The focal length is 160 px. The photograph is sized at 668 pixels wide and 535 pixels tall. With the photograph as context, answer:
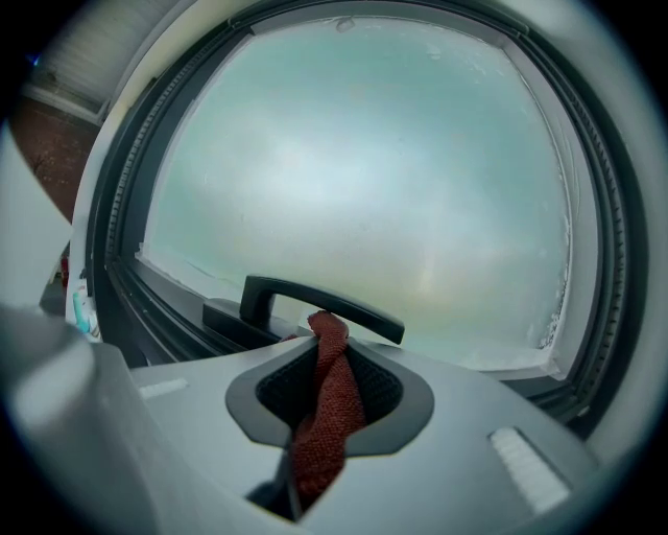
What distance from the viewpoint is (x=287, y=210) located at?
149 mm

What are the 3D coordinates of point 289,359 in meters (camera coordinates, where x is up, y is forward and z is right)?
(-0.050, 0.072, -0.023)

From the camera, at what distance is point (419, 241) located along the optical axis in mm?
128

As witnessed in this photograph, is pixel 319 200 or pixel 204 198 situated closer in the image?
pixel 319 200

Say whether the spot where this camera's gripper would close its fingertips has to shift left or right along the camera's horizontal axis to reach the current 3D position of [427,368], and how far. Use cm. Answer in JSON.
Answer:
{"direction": "right", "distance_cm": 5.2}

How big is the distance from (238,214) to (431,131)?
233mm

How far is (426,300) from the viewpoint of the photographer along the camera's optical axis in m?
0.127

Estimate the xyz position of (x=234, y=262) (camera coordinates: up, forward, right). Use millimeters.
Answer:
(-1, 161, -112)

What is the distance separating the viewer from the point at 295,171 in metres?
0.148

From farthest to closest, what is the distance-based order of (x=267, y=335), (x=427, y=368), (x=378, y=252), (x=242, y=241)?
1. (x=242, y=241)
2. (x=378, y=252)
3. (x=267, y=335)
4. (x=427, y=368)

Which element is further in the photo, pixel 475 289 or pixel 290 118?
pixel 290 118

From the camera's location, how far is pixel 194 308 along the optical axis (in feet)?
0.457

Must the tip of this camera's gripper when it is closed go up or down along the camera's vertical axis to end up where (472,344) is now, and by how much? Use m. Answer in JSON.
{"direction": "down", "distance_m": 0.029}

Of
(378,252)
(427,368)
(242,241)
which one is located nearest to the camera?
(427,368)

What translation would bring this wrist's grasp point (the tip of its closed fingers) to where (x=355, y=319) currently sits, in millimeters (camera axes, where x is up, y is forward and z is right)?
(19, -16, 20)

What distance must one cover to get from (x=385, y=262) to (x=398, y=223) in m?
0.037

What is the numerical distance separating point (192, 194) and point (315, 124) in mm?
204

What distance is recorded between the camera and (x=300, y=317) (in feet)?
0.472

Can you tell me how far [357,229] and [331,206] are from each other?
0.107 feet

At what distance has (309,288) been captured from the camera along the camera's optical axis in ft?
0.335

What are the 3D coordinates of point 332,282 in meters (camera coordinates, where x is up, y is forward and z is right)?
(-0.018, 0.141, -0.001)

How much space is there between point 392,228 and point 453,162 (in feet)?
0.325

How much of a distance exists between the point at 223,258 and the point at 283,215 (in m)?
0.091

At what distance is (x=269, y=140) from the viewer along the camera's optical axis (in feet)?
0.511

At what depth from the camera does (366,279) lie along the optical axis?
0.445 feet

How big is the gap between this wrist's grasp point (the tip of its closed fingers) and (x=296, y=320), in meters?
0.047

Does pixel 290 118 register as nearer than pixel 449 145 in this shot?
No
